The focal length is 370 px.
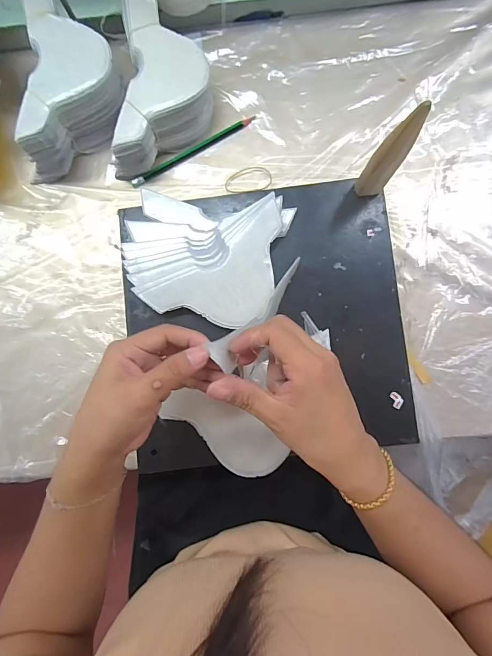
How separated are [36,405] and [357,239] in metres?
0.413

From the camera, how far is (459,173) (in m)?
0.439

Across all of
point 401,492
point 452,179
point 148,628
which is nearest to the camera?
point 148,628

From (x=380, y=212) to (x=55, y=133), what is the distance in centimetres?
36.7

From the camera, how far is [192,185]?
0.448 meters

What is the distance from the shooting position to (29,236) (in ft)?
1.465

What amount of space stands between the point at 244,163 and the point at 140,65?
15.1 cm

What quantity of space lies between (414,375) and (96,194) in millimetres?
435

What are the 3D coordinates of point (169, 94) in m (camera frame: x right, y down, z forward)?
(-0.083, -0.252, 0.391)

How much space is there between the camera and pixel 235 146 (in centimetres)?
45.0

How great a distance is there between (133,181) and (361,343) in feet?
1.072

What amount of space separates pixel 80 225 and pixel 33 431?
0.814ft

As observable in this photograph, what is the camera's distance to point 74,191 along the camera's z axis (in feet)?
1.473

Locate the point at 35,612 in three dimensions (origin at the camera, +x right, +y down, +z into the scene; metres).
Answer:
(-0.167, 0.224, 0.300)

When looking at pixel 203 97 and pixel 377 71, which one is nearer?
pixel 203 97

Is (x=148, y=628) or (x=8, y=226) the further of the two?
(x=8, y=226)

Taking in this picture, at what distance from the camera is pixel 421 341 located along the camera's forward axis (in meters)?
0.434

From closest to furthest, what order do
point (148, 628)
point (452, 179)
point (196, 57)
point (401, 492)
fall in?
point (148, 628)
point (401, 492)
point (196, 57)
point (452, 179)

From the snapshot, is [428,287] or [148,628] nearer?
[148,628]

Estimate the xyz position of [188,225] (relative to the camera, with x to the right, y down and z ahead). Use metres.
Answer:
(-0.066, -0.118, 0.421)

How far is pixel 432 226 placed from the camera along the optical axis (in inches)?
17.30

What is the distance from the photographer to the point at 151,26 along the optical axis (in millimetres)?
398

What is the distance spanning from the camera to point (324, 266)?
42.0 centimetres
